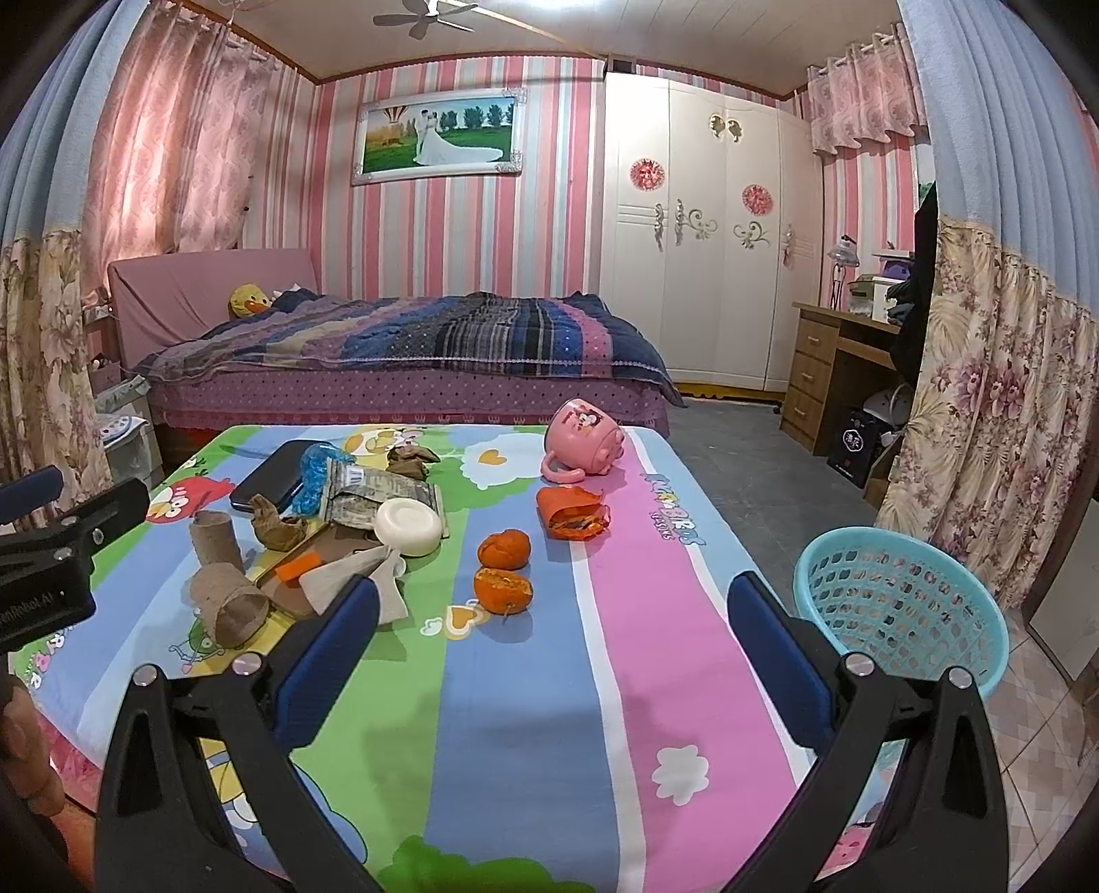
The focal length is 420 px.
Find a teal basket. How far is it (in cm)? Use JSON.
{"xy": [887, 596], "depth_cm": 35.3}
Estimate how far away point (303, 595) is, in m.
0.278
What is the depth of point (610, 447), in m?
0.476
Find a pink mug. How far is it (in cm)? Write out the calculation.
Location: (585, 438)
Opposite edges: (547, 428), (610, 466)
Span in the image = sqrt((610 - 547)**2 + (466 - 428)**2) = 74 px
Real span ~ 8.4 cm
Depth = focal length * real span / span in the image = 420 * 8.4 / 74 = 47.7 cm
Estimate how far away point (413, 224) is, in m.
2.760
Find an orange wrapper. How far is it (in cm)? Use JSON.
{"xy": [570, 513], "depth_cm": 38.0}
